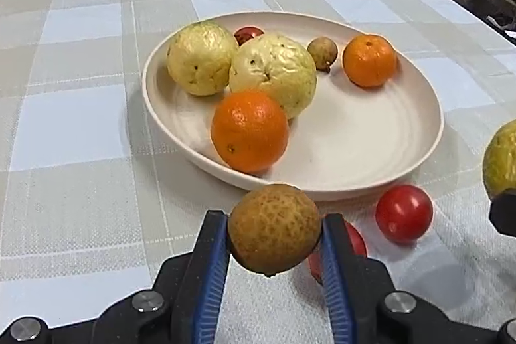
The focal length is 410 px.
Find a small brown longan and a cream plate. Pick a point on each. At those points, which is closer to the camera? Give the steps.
Small brown longan: at (275, 236), depth ≈ 10.8 cm
Cream plate: at (371, 140), depth ≈ 30.8 cm
Depths: 10.8 < 30.8
Closer to the camera: small brown longan
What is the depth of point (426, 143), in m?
0.286
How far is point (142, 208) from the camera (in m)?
0.235
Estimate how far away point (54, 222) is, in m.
0.215
